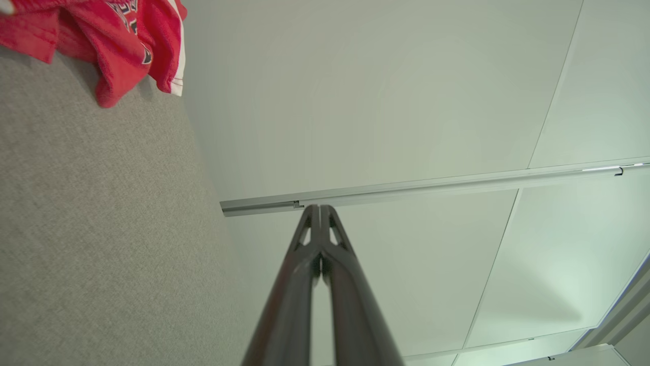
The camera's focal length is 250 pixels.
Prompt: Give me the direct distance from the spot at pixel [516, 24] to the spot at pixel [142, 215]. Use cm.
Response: The distance is about 67.9 cm.

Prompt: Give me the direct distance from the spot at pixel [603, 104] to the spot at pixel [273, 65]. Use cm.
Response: The distance is about 74.3 cm.

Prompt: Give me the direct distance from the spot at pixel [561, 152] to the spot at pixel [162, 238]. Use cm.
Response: The distance is about 85.3 cm.

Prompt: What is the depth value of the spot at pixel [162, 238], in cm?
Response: Its depth is about 23.8 cm.

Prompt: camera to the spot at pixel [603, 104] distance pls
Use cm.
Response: Estimated at 53.9 cm.

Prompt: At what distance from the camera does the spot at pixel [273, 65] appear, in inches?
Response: I'd say 19.6 in.

